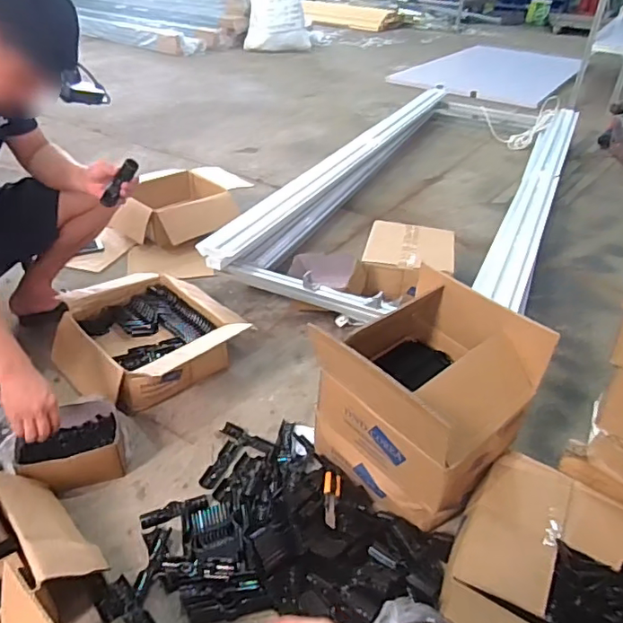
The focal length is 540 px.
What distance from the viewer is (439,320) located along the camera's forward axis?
1117 mm

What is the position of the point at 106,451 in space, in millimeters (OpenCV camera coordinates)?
(-415, 285, 1092)

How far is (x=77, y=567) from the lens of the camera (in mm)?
854

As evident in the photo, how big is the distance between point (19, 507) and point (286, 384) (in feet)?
2.108

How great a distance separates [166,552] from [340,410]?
402 mm

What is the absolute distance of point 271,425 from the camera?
125.0 cm

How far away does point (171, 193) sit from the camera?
2.121 meters

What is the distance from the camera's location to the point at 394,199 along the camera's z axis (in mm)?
2400

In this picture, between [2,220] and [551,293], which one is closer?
[2,220]

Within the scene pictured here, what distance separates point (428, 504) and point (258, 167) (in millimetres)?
1967

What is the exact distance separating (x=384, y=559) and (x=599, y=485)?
16.65 inches

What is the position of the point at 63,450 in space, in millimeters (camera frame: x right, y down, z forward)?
(-525, 294, 1142)

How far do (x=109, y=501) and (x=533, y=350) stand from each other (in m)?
0.854

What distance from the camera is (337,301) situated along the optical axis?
4.796 ft

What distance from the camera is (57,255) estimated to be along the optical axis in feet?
4.788

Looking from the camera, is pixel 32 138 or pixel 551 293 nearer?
pixel 32 138

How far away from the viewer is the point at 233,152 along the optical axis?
268.7 centimetres

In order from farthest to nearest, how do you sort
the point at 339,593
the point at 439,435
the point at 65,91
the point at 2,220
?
the point at 2,220 → the point at 65,91 → the point at 339,593 → the point at 439,435

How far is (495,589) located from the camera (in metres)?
0.863

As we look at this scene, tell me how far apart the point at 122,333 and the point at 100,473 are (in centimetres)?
43.1

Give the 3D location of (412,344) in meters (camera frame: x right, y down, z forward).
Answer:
(0.219, 0.071, 1.171)

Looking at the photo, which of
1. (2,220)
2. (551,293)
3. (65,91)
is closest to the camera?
(65,91)
